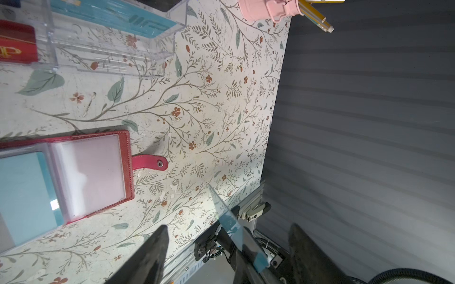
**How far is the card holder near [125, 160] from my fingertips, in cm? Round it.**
About 19 cm.

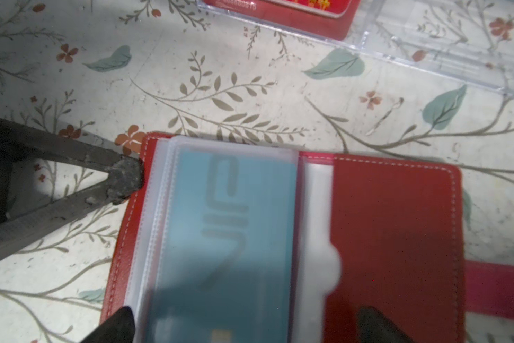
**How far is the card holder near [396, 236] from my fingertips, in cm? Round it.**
About 8 cm.

